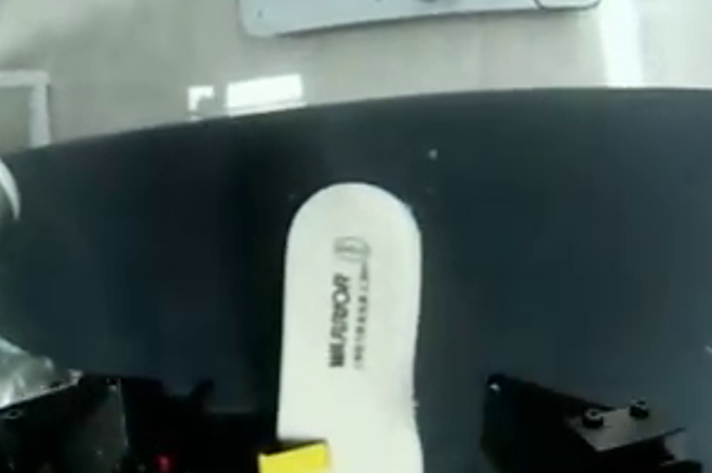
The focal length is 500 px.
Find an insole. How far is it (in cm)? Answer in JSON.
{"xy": [351, 244], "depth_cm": 23.6}
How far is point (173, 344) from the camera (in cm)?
50.3
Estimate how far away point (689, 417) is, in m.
0.317
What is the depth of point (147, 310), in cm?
50.9
